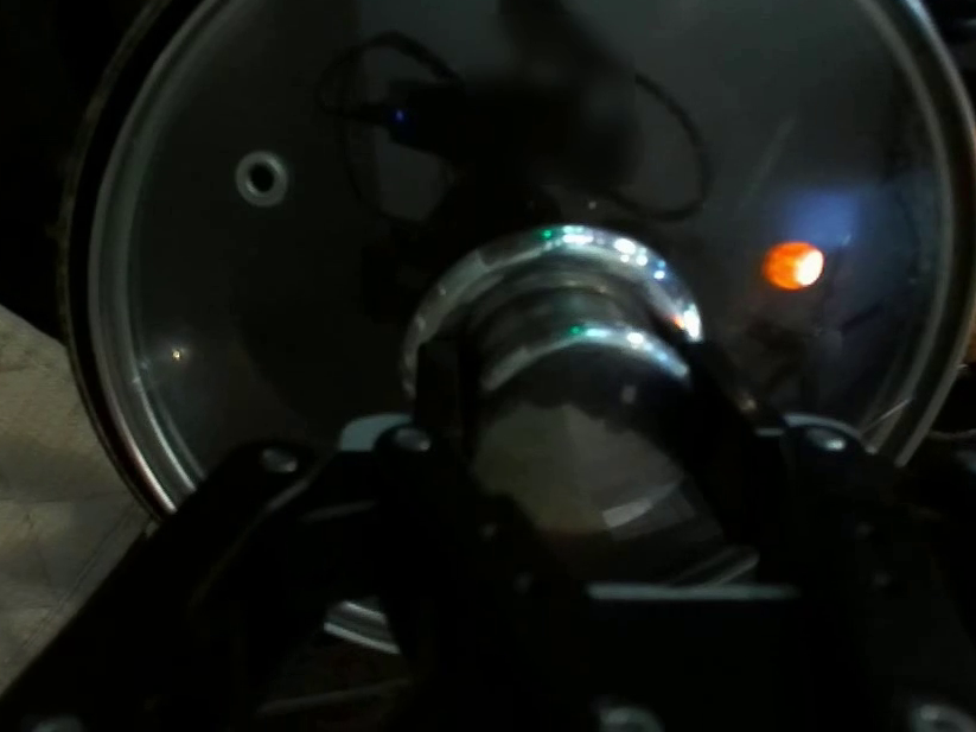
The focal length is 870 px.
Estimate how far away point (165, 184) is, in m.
0.177
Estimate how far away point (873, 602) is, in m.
0.086
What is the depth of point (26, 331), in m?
0.281
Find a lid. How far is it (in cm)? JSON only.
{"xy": [454, 63], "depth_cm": 17.0}
